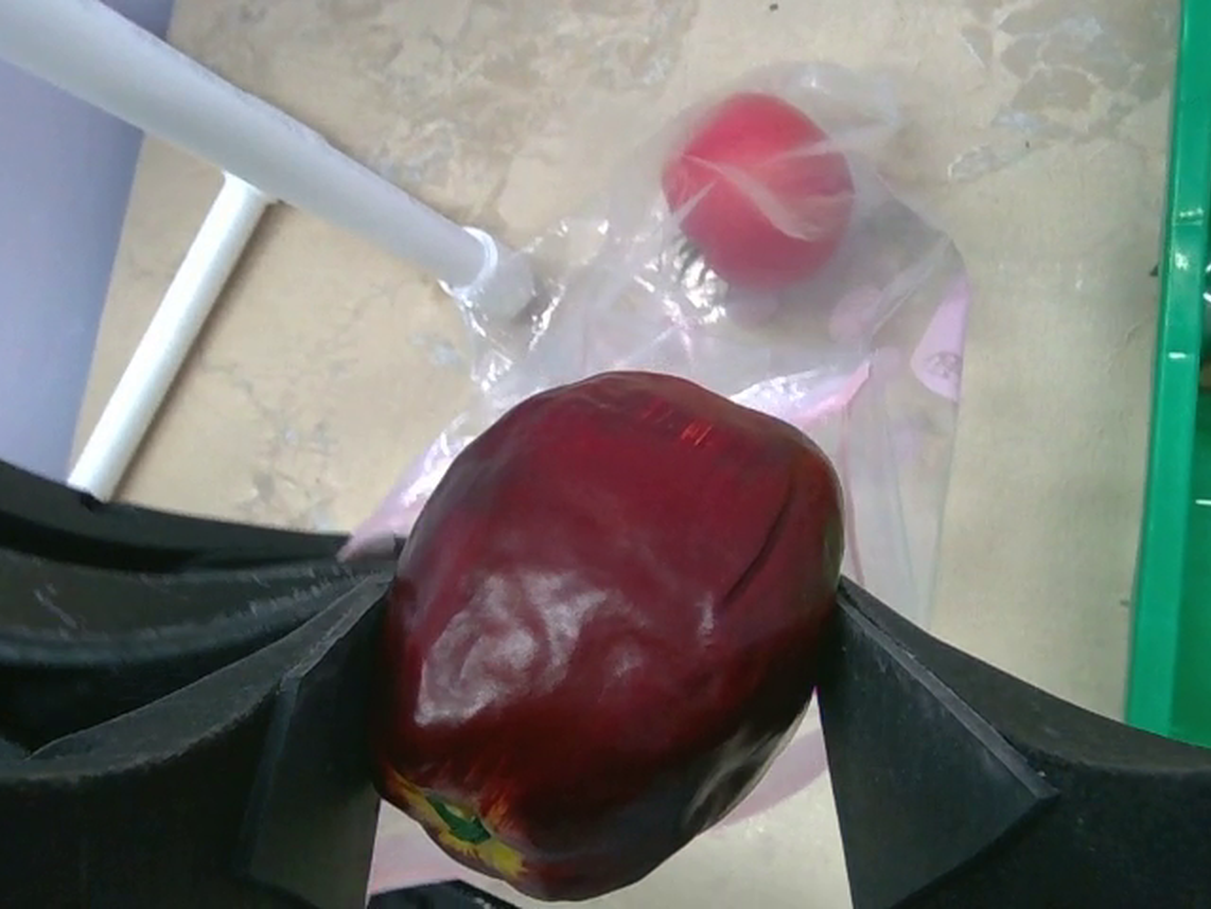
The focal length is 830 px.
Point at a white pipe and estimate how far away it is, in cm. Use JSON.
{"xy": [67, 38], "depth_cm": 20.6}
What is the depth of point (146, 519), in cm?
14.9
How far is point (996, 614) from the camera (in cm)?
32.5
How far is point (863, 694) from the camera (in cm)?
11.7
